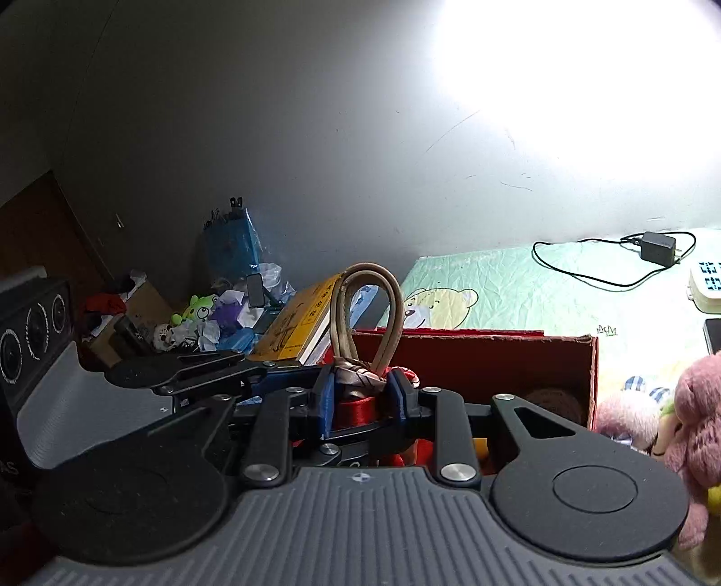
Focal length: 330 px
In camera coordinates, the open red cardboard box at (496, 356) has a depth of 313 mm.
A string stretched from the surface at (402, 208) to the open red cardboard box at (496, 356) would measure 464 mm.
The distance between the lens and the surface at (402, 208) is 705 mm.
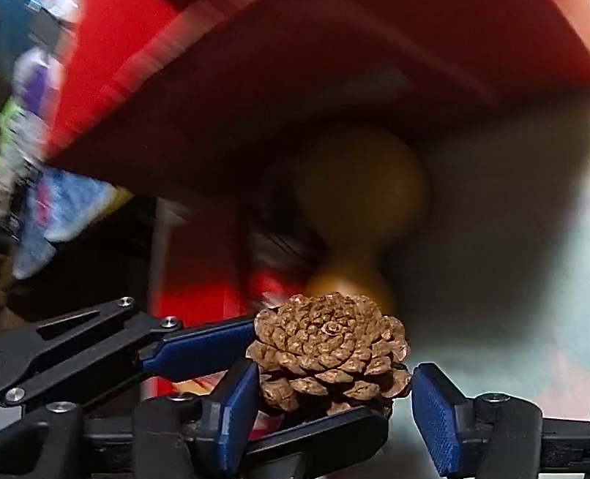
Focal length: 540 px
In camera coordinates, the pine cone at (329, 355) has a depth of 156 mm.
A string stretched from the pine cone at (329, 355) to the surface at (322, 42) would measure 105 mm.
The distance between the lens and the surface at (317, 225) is 238 mm.
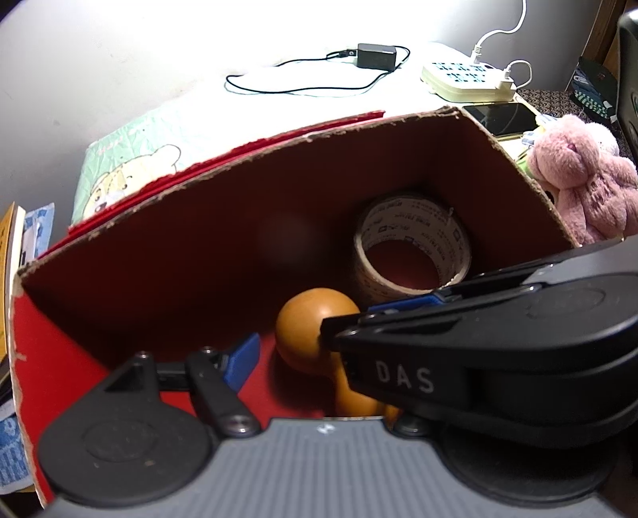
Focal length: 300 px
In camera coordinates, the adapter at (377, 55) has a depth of 398 mm.
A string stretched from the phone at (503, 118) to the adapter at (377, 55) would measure 228 mm.
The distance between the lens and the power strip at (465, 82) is 357 mm.
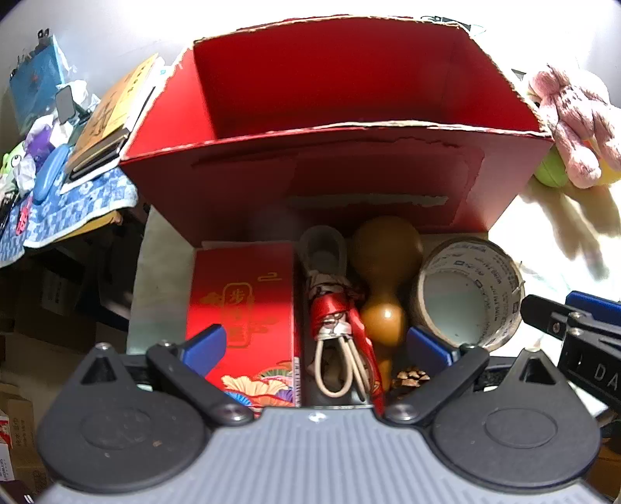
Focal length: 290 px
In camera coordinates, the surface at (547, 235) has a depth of 239 mm.
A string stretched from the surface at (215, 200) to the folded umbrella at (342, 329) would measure 125 mm.
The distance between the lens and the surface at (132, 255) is 785 mm.
